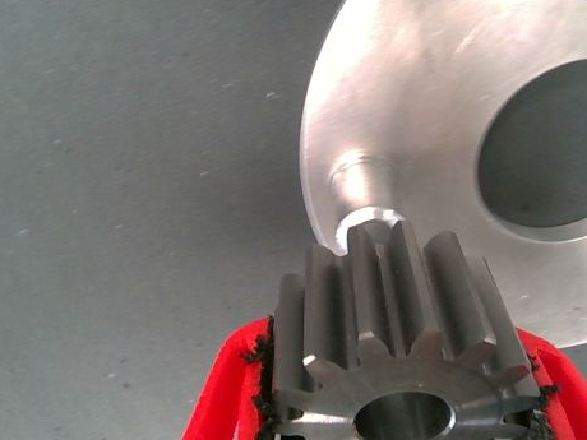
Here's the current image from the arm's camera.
estimated depth of the carrier pin seen at (357, 184): 122 mm
point (532, 152) vs point (574, 412) nearer camera: point (574, 412)
true distance the carrier pin seen at (357, 184) to point (468, 162): 29 mm
farther-by point (468, 162) vs point (322, 373): 53 mm
camera range to point (181, 329): 163 mm
point (93, 106) z distance from camera: 125 mm
